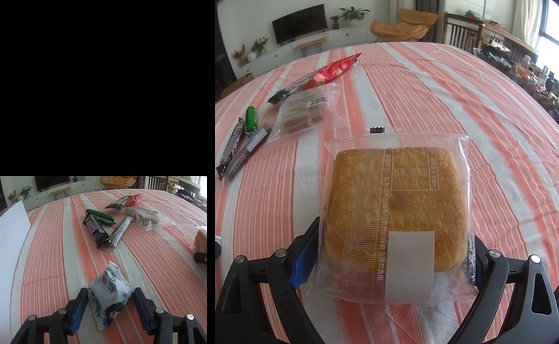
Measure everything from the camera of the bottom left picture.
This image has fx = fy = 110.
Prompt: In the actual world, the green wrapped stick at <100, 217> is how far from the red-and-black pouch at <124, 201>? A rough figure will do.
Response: around 13 centimeters

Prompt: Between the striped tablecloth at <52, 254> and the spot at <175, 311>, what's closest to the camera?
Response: the spot at <175, 311>

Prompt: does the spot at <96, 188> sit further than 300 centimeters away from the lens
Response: no

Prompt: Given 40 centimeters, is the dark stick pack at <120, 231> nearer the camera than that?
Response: yes

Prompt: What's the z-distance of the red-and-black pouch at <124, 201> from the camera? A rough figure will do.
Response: around 29 centimeters

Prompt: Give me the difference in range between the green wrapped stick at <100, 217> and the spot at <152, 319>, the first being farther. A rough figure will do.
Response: around 16 centimeters

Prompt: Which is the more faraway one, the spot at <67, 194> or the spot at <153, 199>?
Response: the spot at <67, 194>

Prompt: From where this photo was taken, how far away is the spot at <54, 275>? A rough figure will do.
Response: around 15 centimeters

